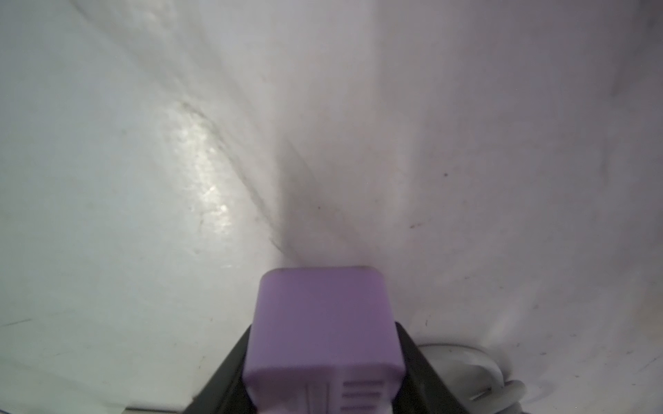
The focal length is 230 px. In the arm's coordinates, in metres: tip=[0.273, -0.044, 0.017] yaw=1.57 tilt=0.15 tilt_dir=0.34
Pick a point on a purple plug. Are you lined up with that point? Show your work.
Purple plug: pixel (318, 308)
Spot straight below the gripper: (327, 323)
Error right in the picture ≈ -0.004 m
Error up in the picture ≈ 0.029 m
Picture right, in the arm's axes = (cos(yaw), sin(yaw)) = (cos(1.57), sin(1.57)) = (0.001, 1.000)
Picture up, in the arm's axes = (-sin(yaw), cos(yaw)) = (-1.000, 0.001)
Move = error right · picture right + error up · picture up = -0.004 · (0.001, 1.000) + 0.029 · (-1.000, 0.001) = (-0.029, -0.004) m
Goal = tip + move = (0.273, -0.044) + (-0.029, -0.004) = (0.244, -0.048) m
Distance to move = √((-0.029)² + (-0.004)²) = 0.029 m
Lined up (within 0.02 m)? 0.029 ≥ 0.02, so no
